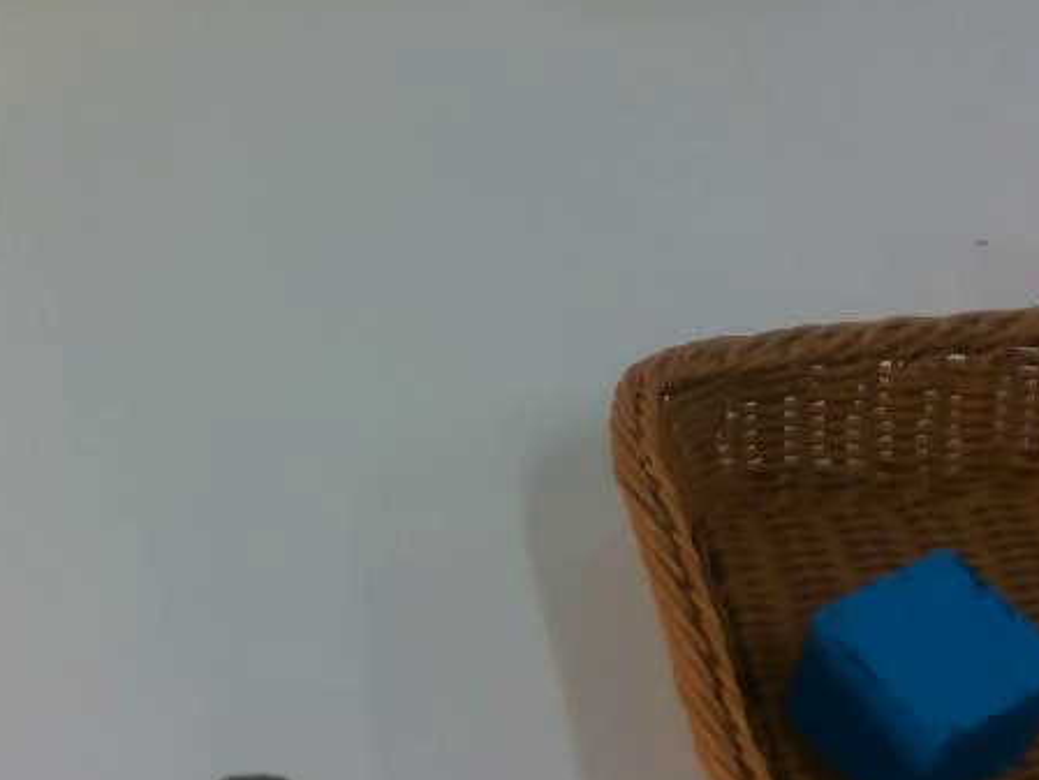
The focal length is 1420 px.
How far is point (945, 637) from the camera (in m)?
0.388
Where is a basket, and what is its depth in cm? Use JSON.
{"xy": [797, 461], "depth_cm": 47.8}
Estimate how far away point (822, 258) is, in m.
0.583
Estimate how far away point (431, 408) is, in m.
0.533
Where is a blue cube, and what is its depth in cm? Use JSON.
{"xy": [926, 686], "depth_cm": 37.9}
